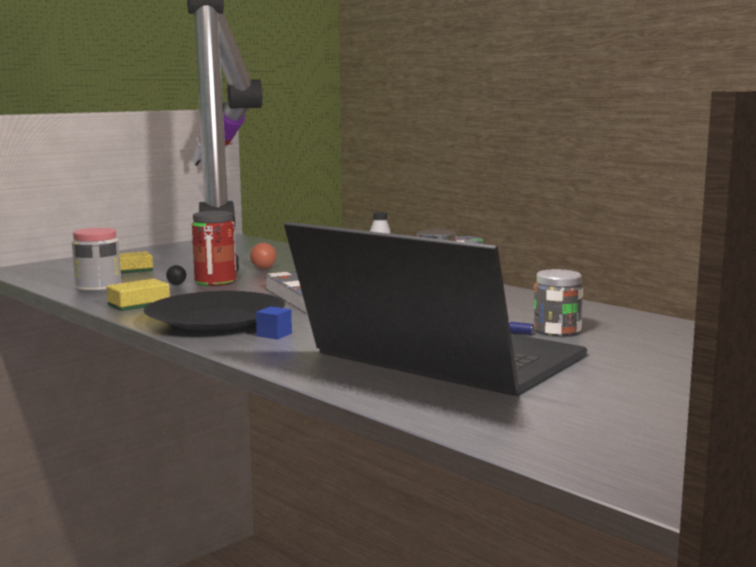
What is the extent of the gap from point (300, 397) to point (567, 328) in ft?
1.546

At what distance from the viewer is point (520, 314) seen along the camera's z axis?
1.571m

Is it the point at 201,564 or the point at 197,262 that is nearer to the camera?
the point at 197,262

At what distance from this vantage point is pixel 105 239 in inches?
68.54

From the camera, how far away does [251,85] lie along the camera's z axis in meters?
1.994

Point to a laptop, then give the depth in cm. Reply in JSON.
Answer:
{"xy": [418, 308], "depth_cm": 118.4}

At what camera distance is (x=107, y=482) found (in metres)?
2.269

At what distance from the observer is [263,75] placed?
5.409 metres

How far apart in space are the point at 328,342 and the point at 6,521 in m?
1.197

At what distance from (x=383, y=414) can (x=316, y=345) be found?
0.274m

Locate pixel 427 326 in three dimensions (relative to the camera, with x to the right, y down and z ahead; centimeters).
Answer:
(6.5, 5.6, 119.0)

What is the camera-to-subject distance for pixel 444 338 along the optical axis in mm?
1183

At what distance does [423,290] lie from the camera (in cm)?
116.2

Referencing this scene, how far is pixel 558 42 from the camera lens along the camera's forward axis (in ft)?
14.397

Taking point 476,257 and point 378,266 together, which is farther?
point 378,266

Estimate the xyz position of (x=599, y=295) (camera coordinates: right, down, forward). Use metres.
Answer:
(1.076, 0.057, 4.405)

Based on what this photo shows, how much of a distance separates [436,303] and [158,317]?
557mm

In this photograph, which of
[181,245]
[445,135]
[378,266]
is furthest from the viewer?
[445,135]

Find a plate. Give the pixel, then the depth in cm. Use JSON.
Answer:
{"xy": [212, 309], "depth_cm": 159.8}
